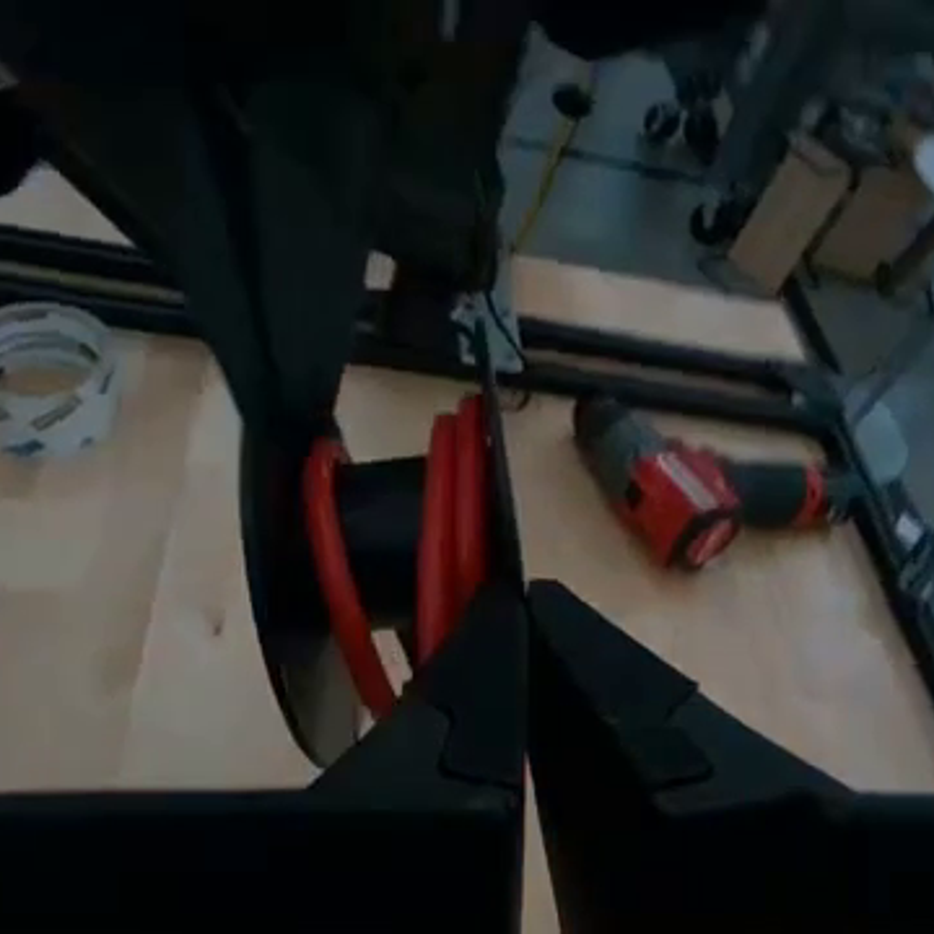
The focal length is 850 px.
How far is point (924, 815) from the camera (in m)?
0.035
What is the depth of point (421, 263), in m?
0.610
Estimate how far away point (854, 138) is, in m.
2.316
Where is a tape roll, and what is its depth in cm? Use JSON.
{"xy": [37, 335], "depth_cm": 55.3}
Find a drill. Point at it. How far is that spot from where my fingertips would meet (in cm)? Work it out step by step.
Where the fingertips would meet: pixel (522, 615), depth: about 10.9 cm
Drill: pixel (688, 494), depth: about 55.8 cm
Ahead = object depth - fingertip depth = 55.8 - 10.9 = 44.9 cm
Right of the fingertips: about 15.3 cm
Down from the fingertips: about -0.3 cm
Straight-line distance = sqrt(ahead^2 + right^2 + down^2) = sqrt(44.9^2 + 15.3^2 + (-0.3)^2) = 47.4 cm
